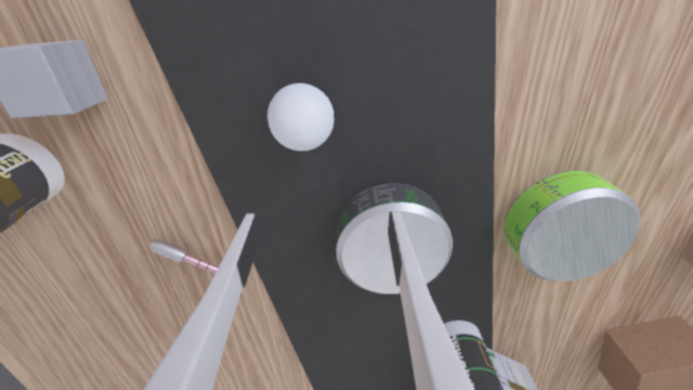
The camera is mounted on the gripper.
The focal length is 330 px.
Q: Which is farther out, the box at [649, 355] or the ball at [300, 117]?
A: The box.
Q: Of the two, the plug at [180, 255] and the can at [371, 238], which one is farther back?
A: The plug.
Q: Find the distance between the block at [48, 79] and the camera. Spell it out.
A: Eighteen centimetres.
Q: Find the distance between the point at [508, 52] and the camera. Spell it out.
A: Twenty-one centimetres.
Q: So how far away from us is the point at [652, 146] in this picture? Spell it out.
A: Twenty-four centimetres.
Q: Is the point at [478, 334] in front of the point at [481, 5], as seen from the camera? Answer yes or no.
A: No.
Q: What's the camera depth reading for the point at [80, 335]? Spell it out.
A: Thirty-three centimetres.
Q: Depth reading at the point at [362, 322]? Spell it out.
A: Thirty-three centimetres.
